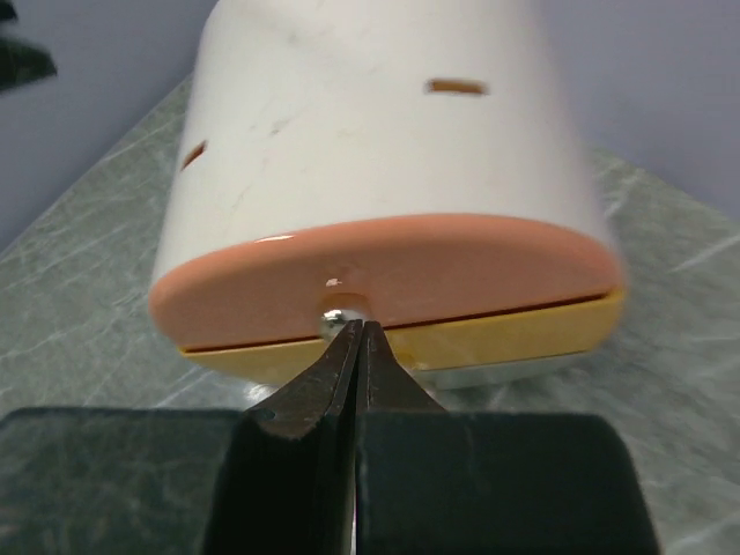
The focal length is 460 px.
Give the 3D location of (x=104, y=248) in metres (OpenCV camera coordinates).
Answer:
(-0.333, -0.033, 0.548)

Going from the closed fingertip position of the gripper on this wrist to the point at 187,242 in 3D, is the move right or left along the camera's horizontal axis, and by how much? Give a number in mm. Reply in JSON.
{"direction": "left", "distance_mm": 65}

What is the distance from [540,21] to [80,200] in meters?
0.609

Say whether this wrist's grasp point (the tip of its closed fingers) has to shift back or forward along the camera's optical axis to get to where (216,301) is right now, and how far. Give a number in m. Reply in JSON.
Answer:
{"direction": "forward", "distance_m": 0.029}

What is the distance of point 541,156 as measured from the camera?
0.168 metres

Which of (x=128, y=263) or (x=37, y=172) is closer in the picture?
(x=128, y=263)

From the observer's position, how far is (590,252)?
163mm

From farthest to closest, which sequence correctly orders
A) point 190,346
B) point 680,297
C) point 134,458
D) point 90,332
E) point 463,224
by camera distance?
point 90,332, point 680,297, point 190,346, point 463,224, point 134,458

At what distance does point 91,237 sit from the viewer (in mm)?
563

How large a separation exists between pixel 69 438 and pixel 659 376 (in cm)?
37.2

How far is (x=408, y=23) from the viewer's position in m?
0.180

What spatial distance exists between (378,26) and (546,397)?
28.0cm

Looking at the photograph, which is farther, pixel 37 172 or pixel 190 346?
pixel 37 172

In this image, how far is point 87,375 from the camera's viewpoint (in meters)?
0.485

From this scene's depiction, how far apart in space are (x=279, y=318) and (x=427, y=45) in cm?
12.4

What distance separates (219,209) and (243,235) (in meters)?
0.019

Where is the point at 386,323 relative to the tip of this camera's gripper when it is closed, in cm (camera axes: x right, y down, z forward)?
(0.9, 0.2, 4.6)

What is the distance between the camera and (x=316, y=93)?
17.2 centimetres

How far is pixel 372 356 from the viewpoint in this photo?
0.109 metres

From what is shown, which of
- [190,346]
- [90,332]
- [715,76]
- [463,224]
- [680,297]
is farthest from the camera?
[90,332]

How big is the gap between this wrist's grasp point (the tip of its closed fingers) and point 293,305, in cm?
4.3

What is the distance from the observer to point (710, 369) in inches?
12.42

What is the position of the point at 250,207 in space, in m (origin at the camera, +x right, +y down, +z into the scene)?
(-0.045, -0.024, 0.159)

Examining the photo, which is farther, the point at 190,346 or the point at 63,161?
the point at 63,161

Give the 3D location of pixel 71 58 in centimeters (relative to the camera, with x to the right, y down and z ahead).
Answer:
(-38.7, -27.2, 56.5)

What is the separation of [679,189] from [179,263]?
0.382 meters

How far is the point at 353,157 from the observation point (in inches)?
6.16
